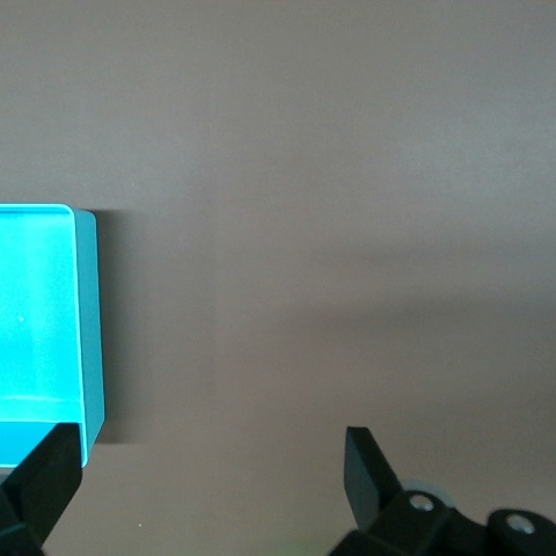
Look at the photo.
1. The teal bin seen at (x=87, y=326) sideways from the fingers: how far? (Unit: meters)
0.184 meters left
2. Could you estimate how far the teal bin seen at (x=87, y=326) is from the camera? (Unit: meters)
about 0.560 meters
